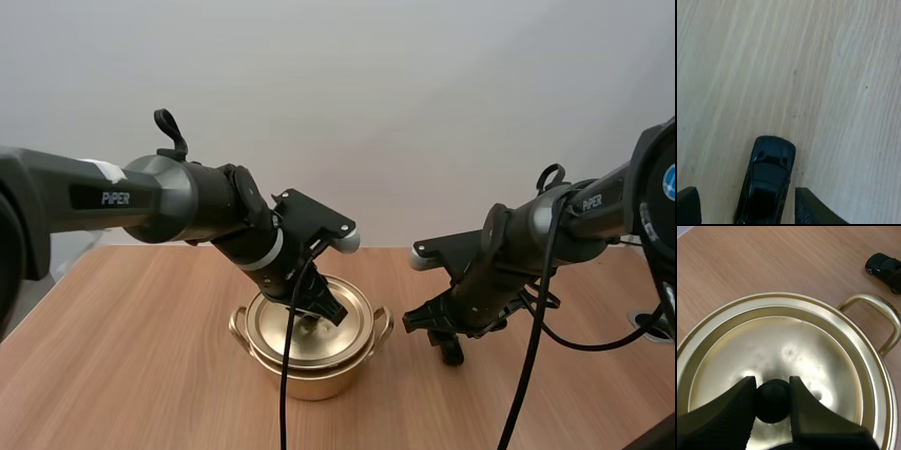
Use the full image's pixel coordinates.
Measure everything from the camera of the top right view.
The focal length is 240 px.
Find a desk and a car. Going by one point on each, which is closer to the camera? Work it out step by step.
Desk: at (851, 74), depth ≈ 17.3 cm
Car: at (763, 191), depth ≈ 13.9 cm
Compare the depths: 13.9 < 17.3
Closer: car
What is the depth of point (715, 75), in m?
0.17
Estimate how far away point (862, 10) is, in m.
0.18
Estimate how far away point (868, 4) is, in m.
0.18
